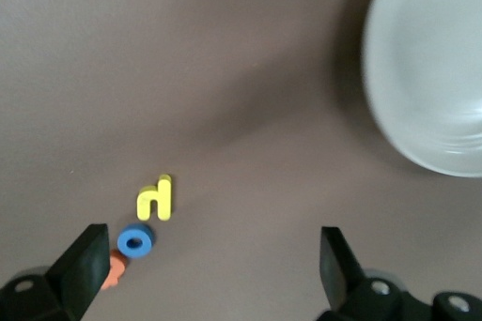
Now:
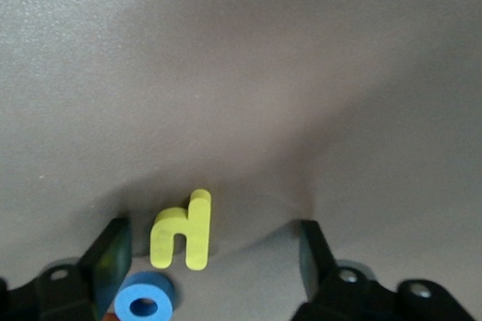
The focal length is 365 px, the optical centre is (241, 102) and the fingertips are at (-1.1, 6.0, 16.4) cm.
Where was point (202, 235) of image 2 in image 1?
[167, 200]
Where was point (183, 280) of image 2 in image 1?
[157, 226]
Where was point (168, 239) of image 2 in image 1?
[147, 203]
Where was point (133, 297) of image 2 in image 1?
[128, 237]
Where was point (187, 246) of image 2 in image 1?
[158, 207]
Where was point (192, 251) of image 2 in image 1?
[161, 209]
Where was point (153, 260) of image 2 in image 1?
[139, 215]
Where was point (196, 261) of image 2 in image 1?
[164, 215]
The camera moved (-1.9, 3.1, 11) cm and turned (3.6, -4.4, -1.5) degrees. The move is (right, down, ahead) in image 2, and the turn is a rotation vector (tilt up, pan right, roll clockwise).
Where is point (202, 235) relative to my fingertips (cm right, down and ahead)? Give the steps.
Match in image 1: (167, 200)
Lens distortion: small
With the camera's turn undone = (167, 200) rotated by (-3.6, 4.4, 1.5) degrees = (192, 222)
Disparity in y = 222 − 235 = -13 px
Pixels from centre = 222 − 102 = 120 px
Depth = (focal length × move down − pixels from centre × move ahead) ÷ disparity = (365 × 3.1 − 120 × 11) ÷ (-13) = (1131.5 − 1320) ÷ (-13) = -188.5 ÷ (-13) = 14.5 cm
Right of the camera = (x − centre x) × depth ÷ focal length = (202 − 241) × 14.5 ÷ 365 = -1.5 cm
Down from the camera = (y − centre y) × depth ÷ focal length = (235 − 102) × 14.5 ÷ 365 = 5.3 cm
From the fingertips = (right, down, depth) − fingertips = (-1.5, 5.3, 14.5) − (-1.1, 6.0, 16.4) = (-0.4, -0.7, -1.9) cm
Is that point where the fingertips would close? yes
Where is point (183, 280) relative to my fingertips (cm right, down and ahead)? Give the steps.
Match in image 1: (157, 226)
Lens distortion: small
With the camera's turn undone = (157, 226) rotated by (-3.6, 4.4, 1.5) degrees = (181, 248)
Disparity in y = 248 − 280 = -32 px
Pixels from centre = 248 − 102 = 146 px
Depth = (focal length × move down − pixels from centre × move ahead) ÷ disparity = (365 × 3.1 − 146 × 11) ÷ (-32) = (1131.5 − 1606) ÷ (-32) = -474.5 ÷ (-32) = 14.8 cm
Right of the camera = (x − centre x) × depth ÷ focal length = (183 − 241) × 14.8 ÷ 365 = -2.4 cm
Down from the camera = (y − centre y) × depth ÷ focal length = (280 − 102) × 14.8 ÷ 365 = 7.2 cm
From the fingertips = (right, down, depth) − fingertips = (-2.4, 7.2, 14.8) − (-1.1, 6.0, 16.4) = (-1.3, 1.2, -1.6) cm
Is that point where the fingertips would close? maybe
